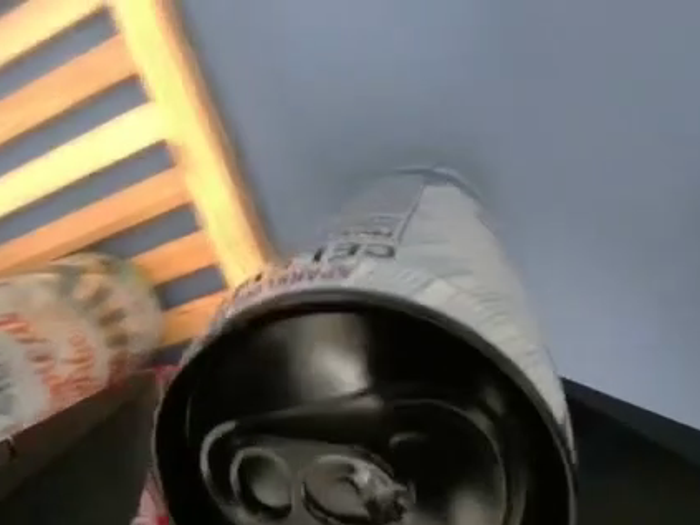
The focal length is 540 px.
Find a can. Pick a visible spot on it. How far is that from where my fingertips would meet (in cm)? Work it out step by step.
Where the fingertips would meet: pixel (341, 398), depth ≈ 11.0 cm
Can: pixel (366, 456), depth ≈ 7.2 cm
Ahead = object depth - fingertip depth = 7.2 - 11.0 = -3.8 cm
Right of the fingertips ≈ 0.0 cm
Down from the fingertips ≈ 0.1 cm
Straight-line distance = sqrt(ahead^2 + right^2 + down^2) = sqrt((-3.8)^2 + 0.0^2 + 0.1^2) = 3.8 cm
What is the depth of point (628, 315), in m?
0.19
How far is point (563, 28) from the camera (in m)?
0.17
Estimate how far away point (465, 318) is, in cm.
6.8
